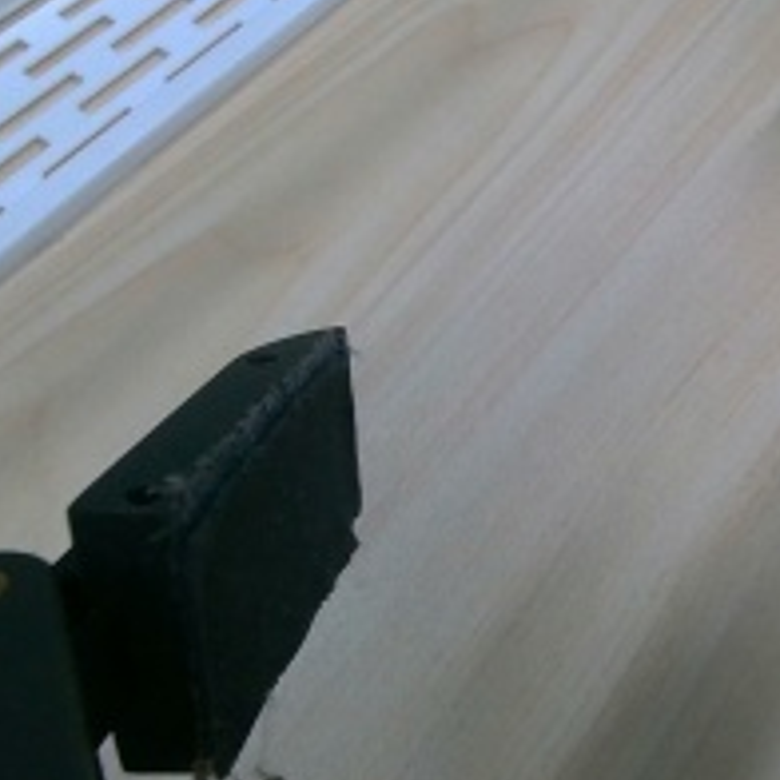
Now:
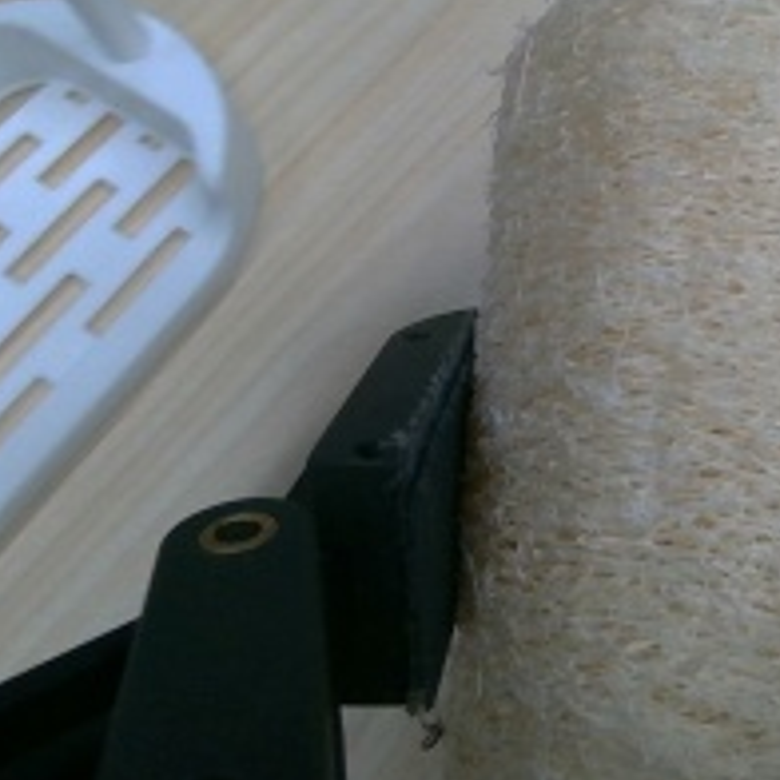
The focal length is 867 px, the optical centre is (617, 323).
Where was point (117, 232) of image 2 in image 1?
out of view
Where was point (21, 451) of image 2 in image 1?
[227, 55]
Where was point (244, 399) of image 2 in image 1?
[378, 43]
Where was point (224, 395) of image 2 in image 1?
[364, 40]
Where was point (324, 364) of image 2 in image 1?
[435, 25]
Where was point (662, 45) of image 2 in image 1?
out of view
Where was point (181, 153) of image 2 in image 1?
out of view
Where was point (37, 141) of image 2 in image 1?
out of view
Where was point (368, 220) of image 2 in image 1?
out of view
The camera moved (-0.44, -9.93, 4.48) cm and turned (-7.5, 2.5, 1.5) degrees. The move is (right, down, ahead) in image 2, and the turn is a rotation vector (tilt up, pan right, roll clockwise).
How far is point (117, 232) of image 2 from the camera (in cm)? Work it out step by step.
Match in image 1: out of view, so can't triangulate
Estimated depth ≈ 14.7 cm
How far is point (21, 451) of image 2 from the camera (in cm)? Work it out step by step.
Match in image 1: (227, 55)
Lens distortion: small
Without the rotation = (227, 55) rotated by (7.5, -2.5, -1.5) degrees = (150, -71)
Disparity in y = -71 − 451 = -522 px
Pixels from centre = -71 − 323 = -394 px
Depth = (focal length × move down − pixels from centre × move ahead) ÷ disparity = (867 × (-9.93) − (-394) × 4.48) ÷ (-522) = (-8609.31 − (-1765.12)) ÷ (-522) = -6844.19 ÷ (-522) = 13.1 cm
